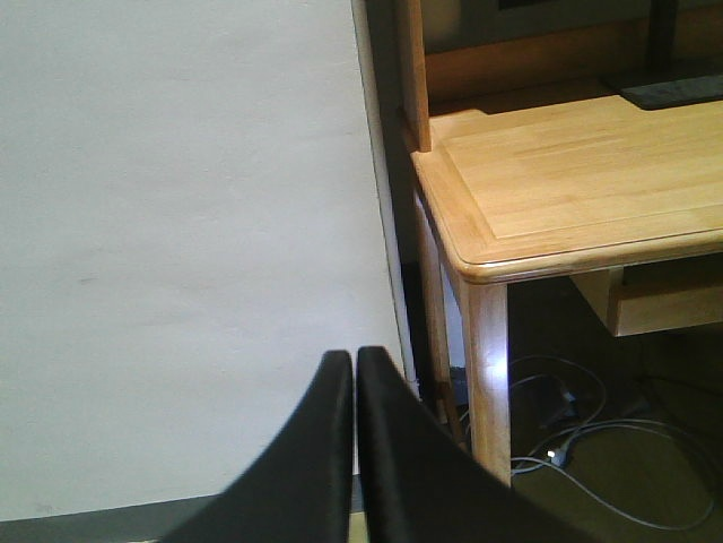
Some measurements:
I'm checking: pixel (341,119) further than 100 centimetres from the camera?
no
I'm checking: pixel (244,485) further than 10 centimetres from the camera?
no
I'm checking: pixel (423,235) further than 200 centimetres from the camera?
no
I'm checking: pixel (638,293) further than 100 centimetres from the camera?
no
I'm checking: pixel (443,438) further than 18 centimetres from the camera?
no
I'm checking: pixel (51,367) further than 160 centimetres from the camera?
no
